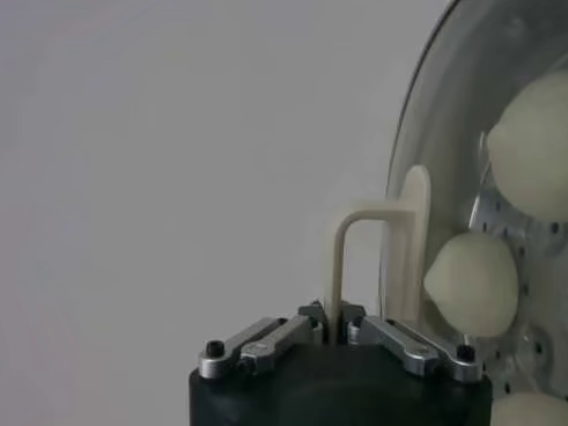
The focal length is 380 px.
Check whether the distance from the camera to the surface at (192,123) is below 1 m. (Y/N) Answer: Y
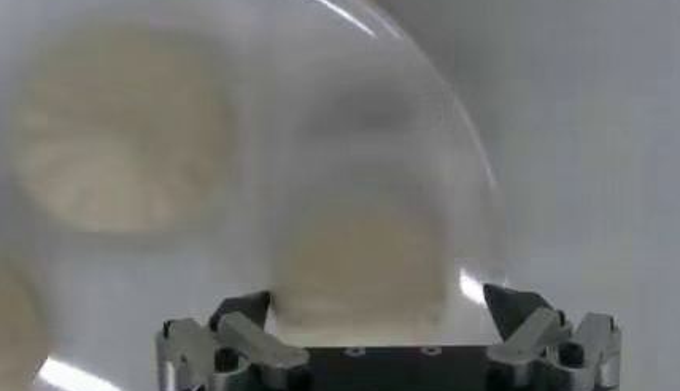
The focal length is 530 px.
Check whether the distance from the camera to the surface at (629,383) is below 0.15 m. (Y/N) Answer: N
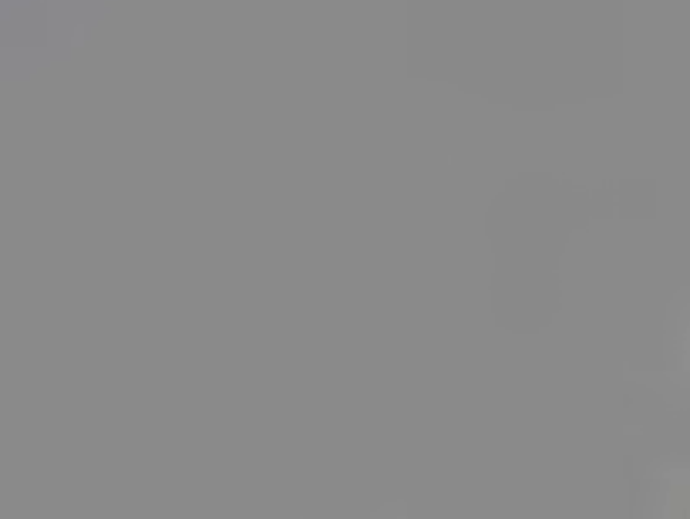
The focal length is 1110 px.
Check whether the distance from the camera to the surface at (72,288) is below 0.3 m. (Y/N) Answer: N
